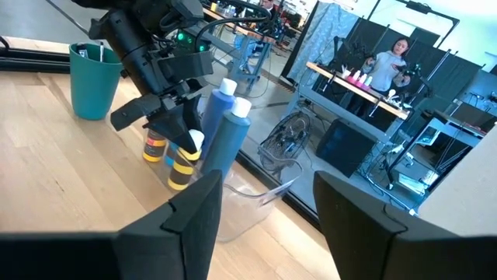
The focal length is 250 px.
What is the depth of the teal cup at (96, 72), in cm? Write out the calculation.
Real span ≈ 13.8 cm
Opposite edges: (96, 45), (96, 120)
Span in pixels = 120 - 45 = 75 px
Depth = focal length × real span / span in pixels = 250 × 13.8 / 75 = 46.0 cm
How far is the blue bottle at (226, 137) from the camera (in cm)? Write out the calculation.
Real span ≈ 4.5 cm
Opposite edges: (216, 133), (242, 144)
Span in pixels = √((242 - 216)² + (144 - 133)²) = 28 px
Depth = focal length × real span / span in pixels = 250 × 4.5 / 28 = 40.2 cm
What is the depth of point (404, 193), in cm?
287.7
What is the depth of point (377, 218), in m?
0.065
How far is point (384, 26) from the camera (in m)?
3.388
